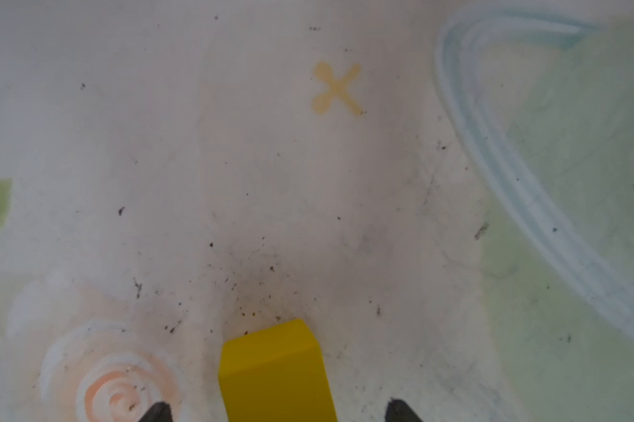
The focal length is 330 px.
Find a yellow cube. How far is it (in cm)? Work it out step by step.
Location: (270, 371)
Opposite edges: (226, 409), (328, 383)
Apparent span = √((328 - 226)² + (409 - 383)²) = 105 px
True span ≈ 3.0 cm
Distance = focal length × true span / apparent span = 330 × 3.0 / 105 = 9.4 cm
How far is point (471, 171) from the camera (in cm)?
13.1
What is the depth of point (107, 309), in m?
0.114
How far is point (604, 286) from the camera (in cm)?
14.0
